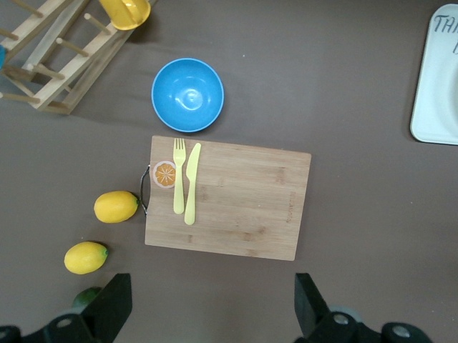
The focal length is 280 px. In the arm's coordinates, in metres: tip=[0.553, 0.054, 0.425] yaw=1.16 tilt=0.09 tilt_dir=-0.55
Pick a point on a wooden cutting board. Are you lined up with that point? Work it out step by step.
Wooden cutting board: pixel (250, 191)
Where the gripper would land: (229, 168)
Gap right in the image ≈ 0.044 m
Gap up in the image ≈ -0.049 m
Image right, in the arm's axes = (cos(yaw), sin(yaw)) = (cos(1.16), sin(1.16)) = (0.399, 0.917)
Image up, in the arm's axes = (-sin(yaw), cos(yaw)) = (-0.917, 0.399)
Move = gap right · image right + gap up · image up = 0.044 · (0.399, 0.917) + (-0.049) · (-0.917, 0.399) = (0.062, 0.021) m
Goal = tip + move = (0.553, 0.054) + (0.062, 0.021) = (0.615, 0.075) m
Distance to move = √(0.062² + 0.021²) = 0.065 m
Lined up (within 0.02 m)? 0.065 ≥ 0.02, so no
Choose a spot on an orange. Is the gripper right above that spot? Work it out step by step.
Orange: pixel (164, 168)
Where the gripper would land: (229, 168)
Gap right in the image ≈ -0.132 m
Gap up in the image ≈ 0.003 m
Image right, in the arm's axes = (cos(yaw), sin(yaw)) = (cos(1.16), sin(1.16)) = (0.399, 0.917)
Image up, in the arm's axes = (-sin(yaw), cos(yaw)) = (-0.917, 0.399)
Move = gap right · image right + gap up · image up = -0.132 · (0.399, 0.917) + 0.003 · (-0.917, 0.399) = (-0.055, -0.120) m
Goal = tip + move = (0.553, 0.054) + (-0.055, -0.120) = (0.498, -0.066) m
Distance to move = √((-0.055)² + (-0.120)²) = 0.132 m
Lined up (within 0.02 m)? 0.132 ≥ 0.02, so no
